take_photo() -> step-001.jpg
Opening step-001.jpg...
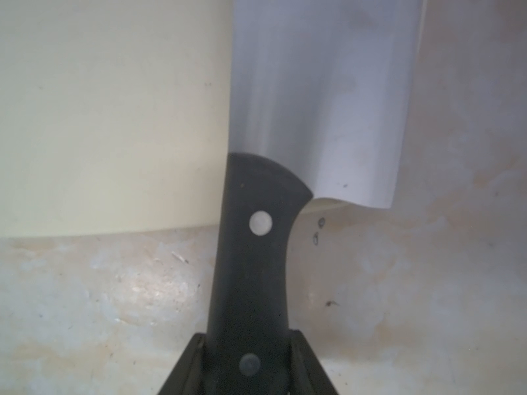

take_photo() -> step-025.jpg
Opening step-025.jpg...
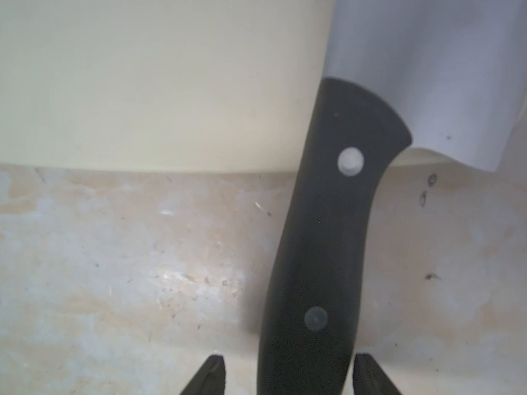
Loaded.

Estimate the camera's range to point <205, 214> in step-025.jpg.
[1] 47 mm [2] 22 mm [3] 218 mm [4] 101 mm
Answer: [4]
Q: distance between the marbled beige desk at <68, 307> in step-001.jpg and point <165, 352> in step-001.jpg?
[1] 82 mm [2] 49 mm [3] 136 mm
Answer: [2]
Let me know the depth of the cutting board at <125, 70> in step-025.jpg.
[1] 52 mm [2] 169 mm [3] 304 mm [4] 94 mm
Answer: [4]
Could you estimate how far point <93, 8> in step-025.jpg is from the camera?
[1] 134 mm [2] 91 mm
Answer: [2]
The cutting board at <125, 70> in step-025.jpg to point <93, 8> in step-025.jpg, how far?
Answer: 19 mm
